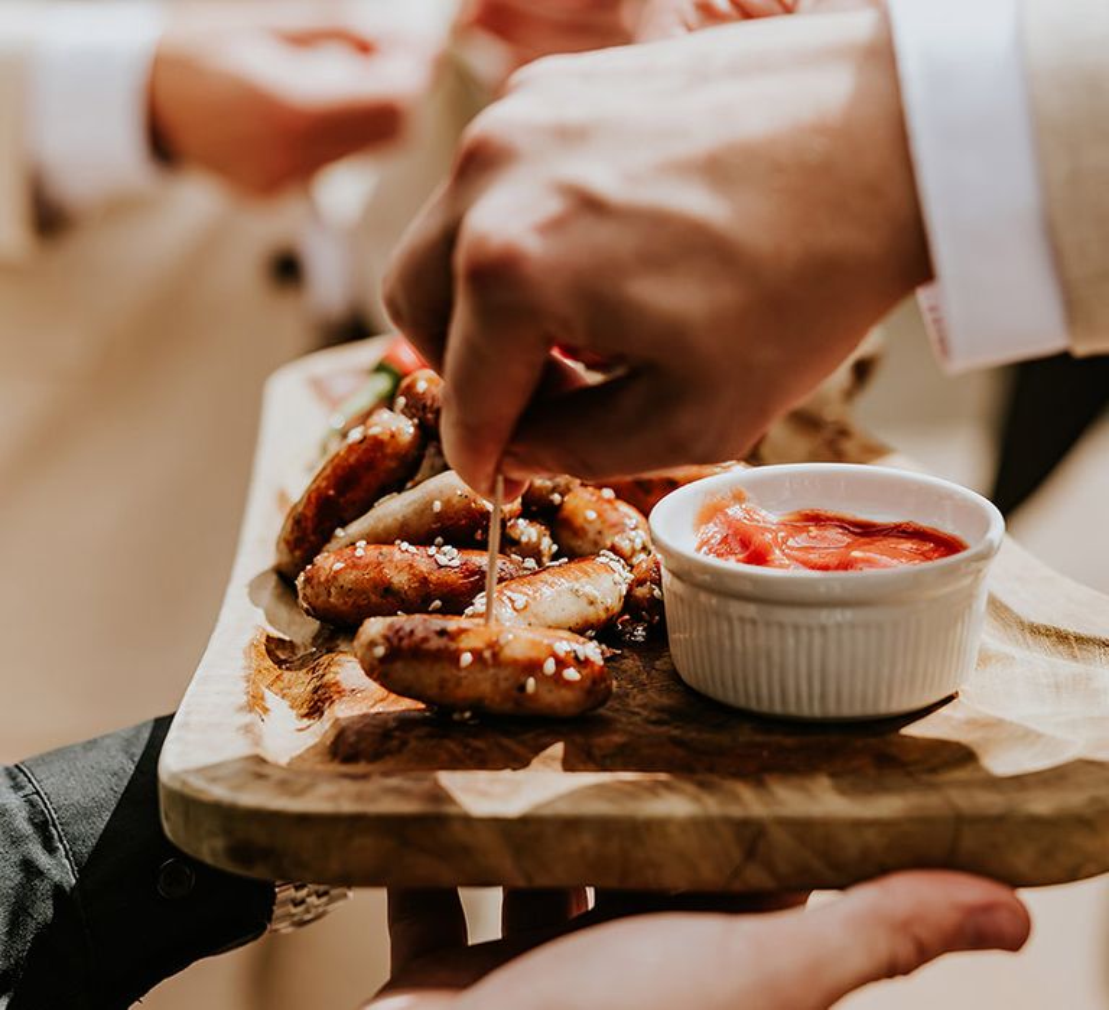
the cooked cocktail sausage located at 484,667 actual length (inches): 2.1
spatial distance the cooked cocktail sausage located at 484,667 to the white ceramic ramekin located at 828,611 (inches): 2.9
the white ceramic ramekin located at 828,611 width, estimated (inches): 2.7
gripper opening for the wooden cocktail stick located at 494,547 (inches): 0.1
